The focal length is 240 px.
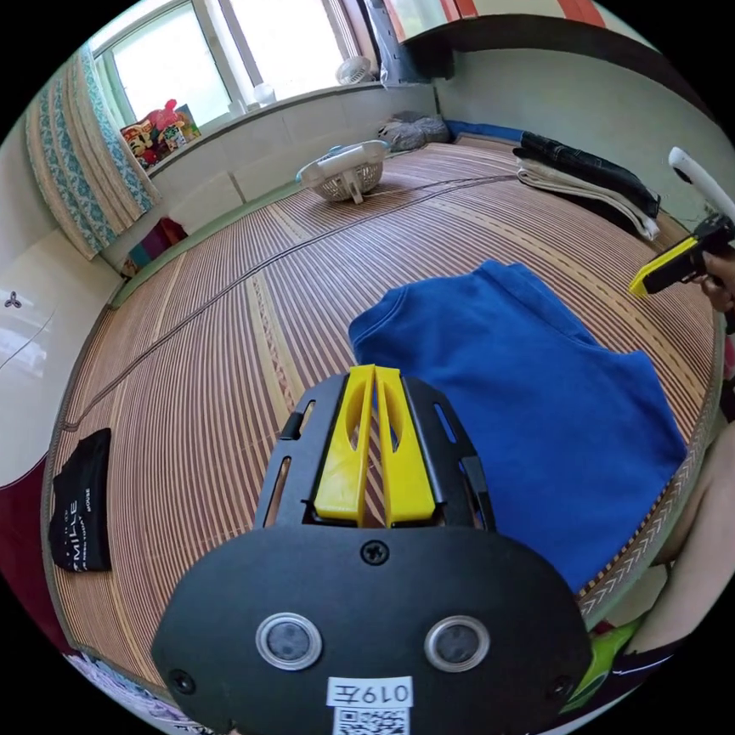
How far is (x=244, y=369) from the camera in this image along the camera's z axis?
52.1 cm

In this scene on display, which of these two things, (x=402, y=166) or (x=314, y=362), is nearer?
(x=314, y=362)

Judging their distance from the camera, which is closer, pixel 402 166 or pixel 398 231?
pixel 398 231

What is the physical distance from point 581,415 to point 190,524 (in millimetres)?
714

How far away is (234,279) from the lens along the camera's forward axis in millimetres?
839

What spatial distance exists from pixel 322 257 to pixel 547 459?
798 mm

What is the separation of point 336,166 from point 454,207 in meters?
0.61

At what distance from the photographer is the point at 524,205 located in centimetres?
70.8

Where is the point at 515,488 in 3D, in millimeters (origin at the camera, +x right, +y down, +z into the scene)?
(186, 151, 242)

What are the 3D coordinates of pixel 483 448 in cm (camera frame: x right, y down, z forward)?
(15.2, 10.5, 28.0)

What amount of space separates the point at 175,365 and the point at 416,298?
0.75 metres

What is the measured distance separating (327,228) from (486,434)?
3.171ft

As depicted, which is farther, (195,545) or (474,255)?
(474,255)

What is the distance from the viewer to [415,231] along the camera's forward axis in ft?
2.33

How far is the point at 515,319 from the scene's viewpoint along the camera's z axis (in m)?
0.38

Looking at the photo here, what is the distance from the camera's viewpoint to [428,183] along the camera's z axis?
1.01 metres

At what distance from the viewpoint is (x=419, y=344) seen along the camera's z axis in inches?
15.71

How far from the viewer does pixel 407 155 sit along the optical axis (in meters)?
1.57

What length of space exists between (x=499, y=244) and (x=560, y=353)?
43.1 centimetres

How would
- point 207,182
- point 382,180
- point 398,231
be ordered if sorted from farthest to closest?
1. point 207,182
2. point 382,180
3. point 398,231

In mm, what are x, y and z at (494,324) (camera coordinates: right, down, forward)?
(225, -78, 385)

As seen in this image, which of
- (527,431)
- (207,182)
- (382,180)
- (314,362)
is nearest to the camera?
(527,431)

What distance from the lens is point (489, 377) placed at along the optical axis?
0.33 m
